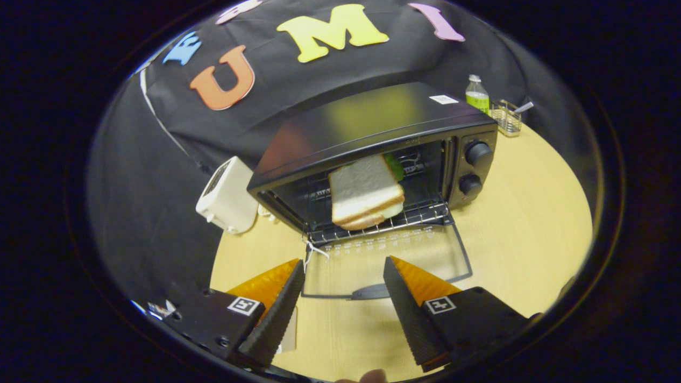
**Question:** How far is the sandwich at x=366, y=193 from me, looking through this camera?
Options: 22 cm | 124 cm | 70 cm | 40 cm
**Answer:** 22 cm

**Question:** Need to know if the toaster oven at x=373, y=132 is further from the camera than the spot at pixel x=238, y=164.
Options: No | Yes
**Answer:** No

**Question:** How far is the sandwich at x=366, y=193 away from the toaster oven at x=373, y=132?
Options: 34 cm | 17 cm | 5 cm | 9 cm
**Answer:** 9 cm

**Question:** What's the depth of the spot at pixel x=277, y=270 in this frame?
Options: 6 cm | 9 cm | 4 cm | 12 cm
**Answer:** 12 cm

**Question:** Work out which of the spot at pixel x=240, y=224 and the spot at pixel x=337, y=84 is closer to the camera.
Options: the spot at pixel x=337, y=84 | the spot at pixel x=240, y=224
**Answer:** the spot at pixel x=240, y=224

